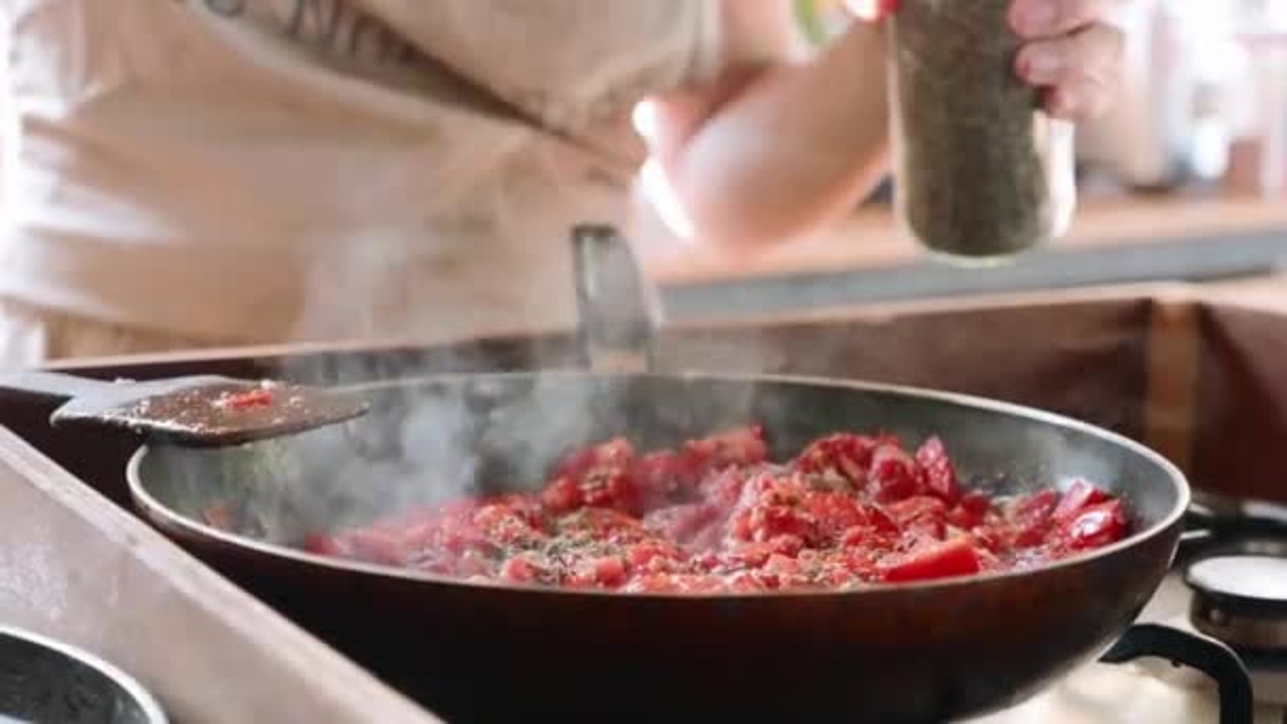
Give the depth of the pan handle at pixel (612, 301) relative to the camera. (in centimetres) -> roughly 121 cm
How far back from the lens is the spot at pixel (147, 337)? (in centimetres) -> roughly 129 cm
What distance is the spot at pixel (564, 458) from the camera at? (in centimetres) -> roughly 115 cm
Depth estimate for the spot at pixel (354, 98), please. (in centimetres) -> roughly 129 cm
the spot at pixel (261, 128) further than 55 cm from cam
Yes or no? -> yes
